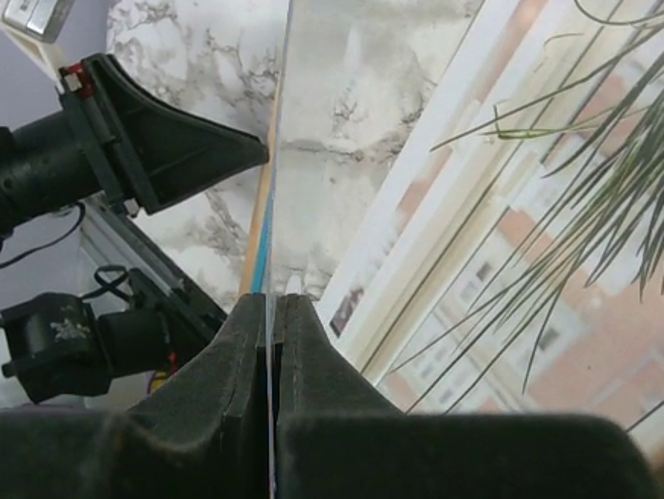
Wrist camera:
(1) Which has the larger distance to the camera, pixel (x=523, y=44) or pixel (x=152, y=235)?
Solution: pixel (x=152, y=235)
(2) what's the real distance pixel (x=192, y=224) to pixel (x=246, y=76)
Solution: 15.5 centimetres
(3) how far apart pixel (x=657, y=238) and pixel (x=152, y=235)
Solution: 49.0 centimetres
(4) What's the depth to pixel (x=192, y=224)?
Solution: 53.4 centimetres
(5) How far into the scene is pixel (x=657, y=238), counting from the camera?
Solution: 22.7 centimetres
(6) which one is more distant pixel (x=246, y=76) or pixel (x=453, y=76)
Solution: pixel (x=246, y=76)
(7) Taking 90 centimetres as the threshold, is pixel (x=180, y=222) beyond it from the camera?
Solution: no
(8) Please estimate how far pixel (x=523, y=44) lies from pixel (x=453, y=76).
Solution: 4.0 centimetres
